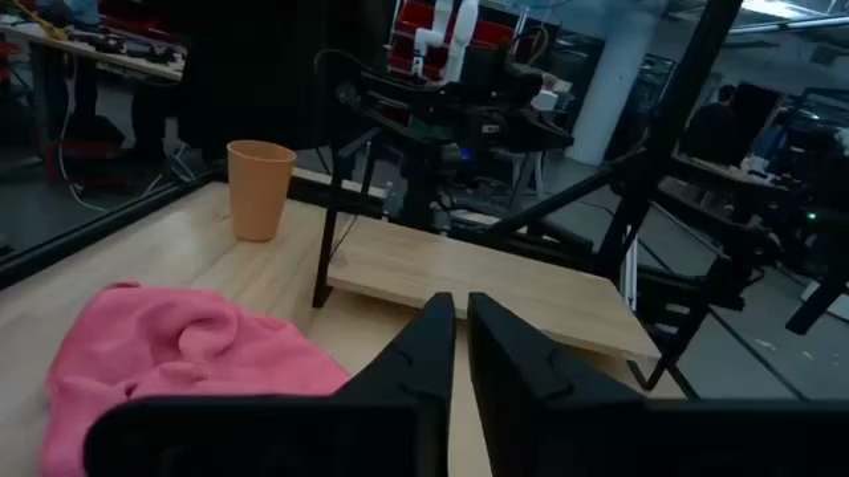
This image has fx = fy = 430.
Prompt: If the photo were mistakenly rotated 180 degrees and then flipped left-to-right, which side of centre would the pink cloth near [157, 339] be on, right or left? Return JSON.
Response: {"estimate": "left"}

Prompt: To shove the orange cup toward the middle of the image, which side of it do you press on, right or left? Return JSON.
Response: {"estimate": "left"}

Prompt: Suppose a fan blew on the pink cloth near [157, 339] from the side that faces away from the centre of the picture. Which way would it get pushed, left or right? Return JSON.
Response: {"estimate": "right"}

